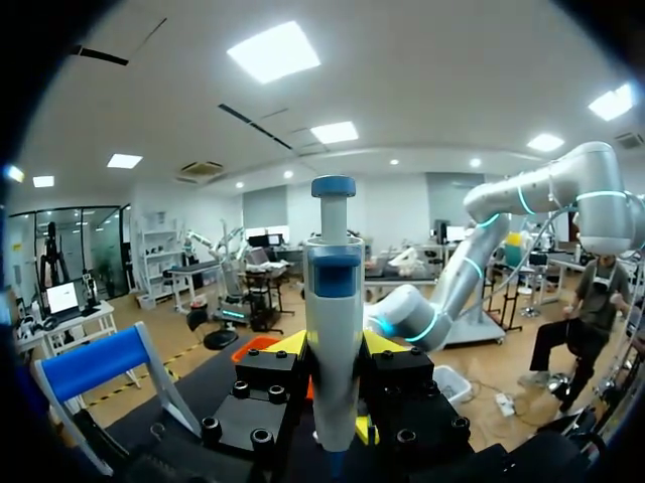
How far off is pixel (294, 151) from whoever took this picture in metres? 3.43 m.
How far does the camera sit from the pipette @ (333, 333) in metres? 0.09 m.
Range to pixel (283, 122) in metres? 2.36 m.
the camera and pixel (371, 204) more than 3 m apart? Yes.
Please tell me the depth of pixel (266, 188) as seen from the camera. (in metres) 5.67 m.
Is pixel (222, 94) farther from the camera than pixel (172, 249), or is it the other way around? Pixel (172, 249).
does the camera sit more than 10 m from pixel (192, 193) No.
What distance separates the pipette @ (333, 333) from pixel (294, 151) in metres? 3.86 m.
